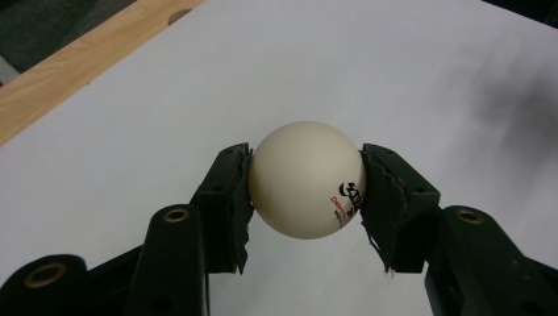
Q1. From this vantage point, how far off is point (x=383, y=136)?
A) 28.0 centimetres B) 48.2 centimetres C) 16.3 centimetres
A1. A) 28.0 centimetres

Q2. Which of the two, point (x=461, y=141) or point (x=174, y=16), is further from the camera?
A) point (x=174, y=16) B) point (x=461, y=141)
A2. A) point (x=174, y=16)

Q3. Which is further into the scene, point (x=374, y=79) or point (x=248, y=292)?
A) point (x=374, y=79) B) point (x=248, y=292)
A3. A) point (x=374, y=79)

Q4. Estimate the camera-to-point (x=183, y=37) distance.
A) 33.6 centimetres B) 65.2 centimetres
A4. A) 33.6 centimetres

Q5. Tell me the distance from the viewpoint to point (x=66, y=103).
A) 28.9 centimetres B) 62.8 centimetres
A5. A) 28.9 centimetres

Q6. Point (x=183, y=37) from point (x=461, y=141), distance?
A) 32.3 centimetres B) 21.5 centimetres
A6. A) 32.3 centimetres

